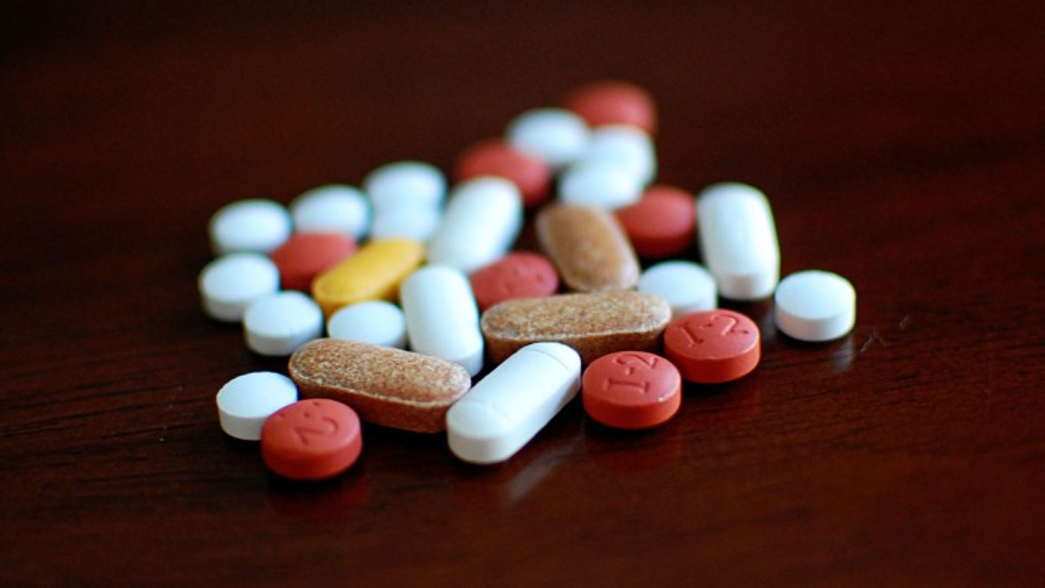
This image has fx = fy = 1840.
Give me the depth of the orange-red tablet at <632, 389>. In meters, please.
0.174
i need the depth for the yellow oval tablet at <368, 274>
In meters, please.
0.197
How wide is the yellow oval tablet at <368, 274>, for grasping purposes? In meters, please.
0.006
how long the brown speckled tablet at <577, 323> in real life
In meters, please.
0.019
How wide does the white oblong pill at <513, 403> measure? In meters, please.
0.007
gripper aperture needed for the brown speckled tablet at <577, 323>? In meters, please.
0.007
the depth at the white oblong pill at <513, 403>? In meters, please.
0.172
